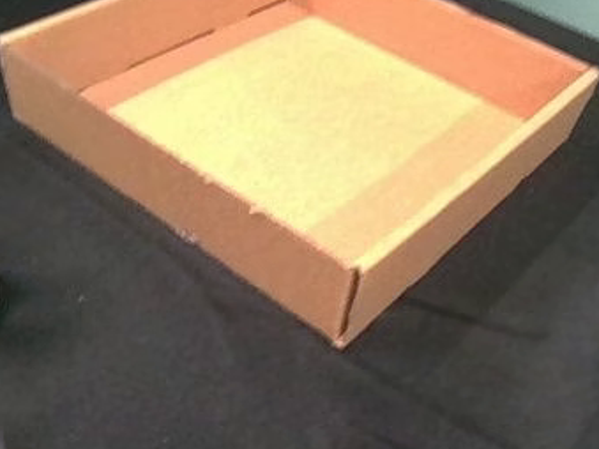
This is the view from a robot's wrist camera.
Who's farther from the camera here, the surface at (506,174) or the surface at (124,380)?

It's the surface at (506,174).

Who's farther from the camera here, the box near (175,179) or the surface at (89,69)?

It's the surface at (89,69).

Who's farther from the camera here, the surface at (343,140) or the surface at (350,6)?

It's the surface at (350,6).

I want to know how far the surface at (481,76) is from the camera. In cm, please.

Estimated at 39 centimeters.

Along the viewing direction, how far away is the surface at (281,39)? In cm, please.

42 centimeters from the camera.

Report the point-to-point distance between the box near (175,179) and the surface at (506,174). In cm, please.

Roughly 14 centimeters.

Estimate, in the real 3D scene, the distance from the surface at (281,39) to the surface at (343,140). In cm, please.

About 10 centimeters, straight-line.

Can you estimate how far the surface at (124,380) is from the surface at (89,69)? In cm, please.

That's roughly 18 centimeters.

